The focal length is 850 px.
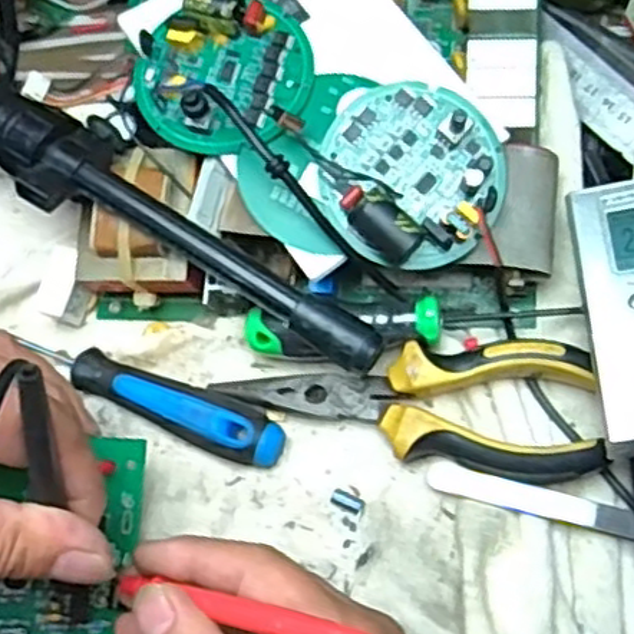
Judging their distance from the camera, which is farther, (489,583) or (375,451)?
(375,451)

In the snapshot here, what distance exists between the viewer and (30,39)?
438 mm

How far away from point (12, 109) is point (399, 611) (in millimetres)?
242

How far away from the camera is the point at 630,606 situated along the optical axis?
0.311 meters

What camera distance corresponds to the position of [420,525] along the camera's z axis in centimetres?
32.2

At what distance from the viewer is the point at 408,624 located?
31.1 centimetres

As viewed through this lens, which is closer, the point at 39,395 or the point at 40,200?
the point at 39,395

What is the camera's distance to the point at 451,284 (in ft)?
1.177

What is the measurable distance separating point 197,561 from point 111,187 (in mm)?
150

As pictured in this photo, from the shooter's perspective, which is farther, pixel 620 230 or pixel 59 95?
pixel 59 95

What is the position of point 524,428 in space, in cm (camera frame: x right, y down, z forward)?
(8.4, 4.5, 33.6)

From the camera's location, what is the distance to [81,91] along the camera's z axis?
38.2 centimetres

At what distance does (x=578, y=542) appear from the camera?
31.9 centimetres

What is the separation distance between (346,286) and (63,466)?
15.0cm

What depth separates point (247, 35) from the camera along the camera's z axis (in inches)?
14.04

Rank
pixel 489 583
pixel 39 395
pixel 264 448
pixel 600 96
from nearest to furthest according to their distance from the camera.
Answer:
pixel 39 395 < pixel 489 583 < pixel 264 448 < pixel 600 96

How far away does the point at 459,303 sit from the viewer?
0.358m

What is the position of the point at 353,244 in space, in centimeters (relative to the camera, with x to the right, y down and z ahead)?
(1.5, -2.8, 33.4)

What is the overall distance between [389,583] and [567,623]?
0.068 meters

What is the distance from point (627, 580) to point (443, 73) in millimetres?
220

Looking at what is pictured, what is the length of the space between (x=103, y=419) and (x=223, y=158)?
0.119 m

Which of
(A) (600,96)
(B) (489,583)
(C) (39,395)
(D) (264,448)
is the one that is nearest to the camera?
(C) (39,395)

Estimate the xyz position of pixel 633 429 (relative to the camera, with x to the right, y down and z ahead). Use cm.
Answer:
(10.8, 3.8, 28.0)
